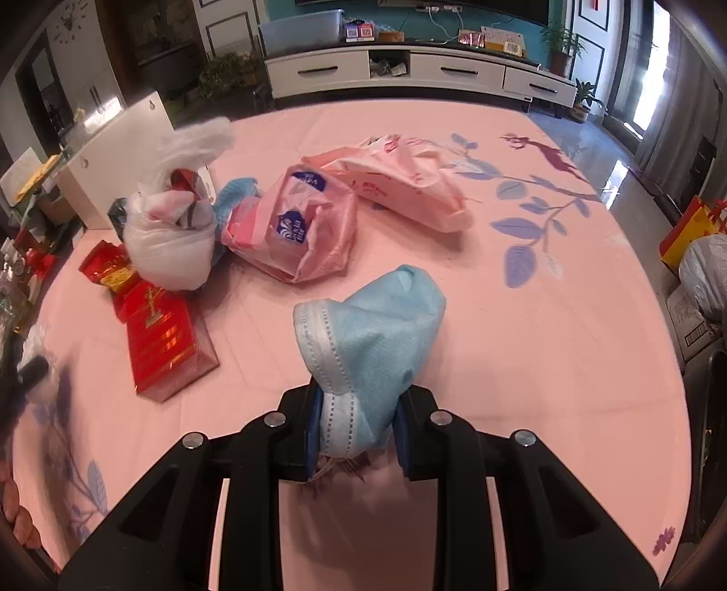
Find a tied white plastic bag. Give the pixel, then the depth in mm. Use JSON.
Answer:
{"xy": [175, 237], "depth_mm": 128}

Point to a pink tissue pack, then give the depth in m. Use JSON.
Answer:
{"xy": [296, 232], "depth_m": 0.143}

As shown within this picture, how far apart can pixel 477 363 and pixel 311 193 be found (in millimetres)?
131

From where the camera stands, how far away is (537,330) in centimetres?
14.7

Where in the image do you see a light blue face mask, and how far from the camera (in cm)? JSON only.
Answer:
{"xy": [368, 346], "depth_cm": 9.1}

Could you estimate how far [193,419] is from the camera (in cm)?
13.2

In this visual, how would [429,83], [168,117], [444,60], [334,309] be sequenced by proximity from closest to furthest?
[334,309]
[168,117]
[444,60]
[429,83]

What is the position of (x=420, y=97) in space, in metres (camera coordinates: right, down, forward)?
(0.372, -1.230, 1.400)

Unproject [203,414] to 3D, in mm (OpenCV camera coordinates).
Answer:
(-92, 70, 134)

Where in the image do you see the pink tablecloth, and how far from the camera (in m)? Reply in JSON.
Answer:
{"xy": [523, 364], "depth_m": 0.138}

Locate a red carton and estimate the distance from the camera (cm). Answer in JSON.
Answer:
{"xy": [166, 346], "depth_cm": 13.4}

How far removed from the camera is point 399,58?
120.8cm

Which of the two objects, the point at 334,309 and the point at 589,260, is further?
the point at 589,260

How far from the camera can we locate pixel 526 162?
248mm

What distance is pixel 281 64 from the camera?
46.56 inches

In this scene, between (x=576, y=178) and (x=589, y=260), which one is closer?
(x=589, y=260)

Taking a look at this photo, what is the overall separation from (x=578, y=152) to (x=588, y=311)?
1.65 meters

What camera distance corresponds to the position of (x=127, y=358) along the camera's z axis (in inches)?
6.10

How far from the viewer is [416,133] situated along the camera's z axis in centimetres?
28.2

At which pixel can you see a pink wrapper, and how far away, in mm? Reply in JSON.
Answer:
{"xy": [405, 187], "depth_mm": 156}

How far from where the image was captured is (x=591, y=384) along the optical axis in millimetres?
123

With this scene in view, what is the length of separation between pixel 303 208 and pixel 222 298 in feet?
0.29

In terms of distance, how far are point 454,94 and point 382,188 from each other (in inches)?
69.72
